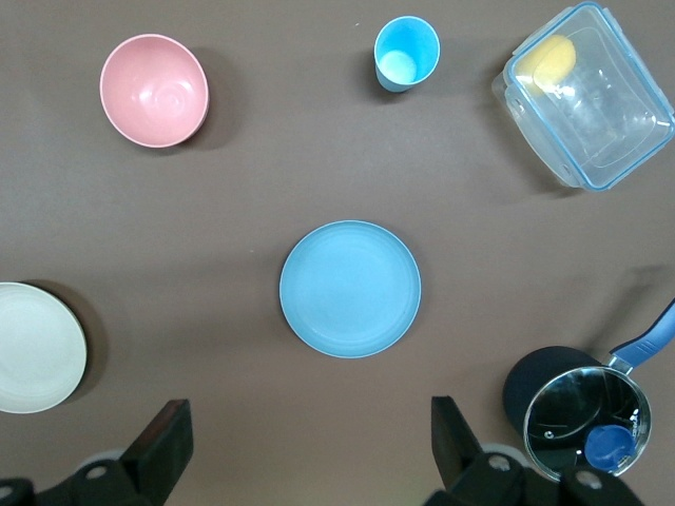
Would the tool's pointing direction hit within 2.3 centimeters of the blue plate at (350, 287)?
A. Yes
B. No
B
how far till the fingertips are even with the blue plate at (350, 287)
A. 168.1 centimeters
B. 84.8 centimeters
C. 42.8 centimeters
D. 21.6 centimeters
C
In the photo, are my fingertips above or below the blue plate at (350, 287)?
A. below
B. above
A
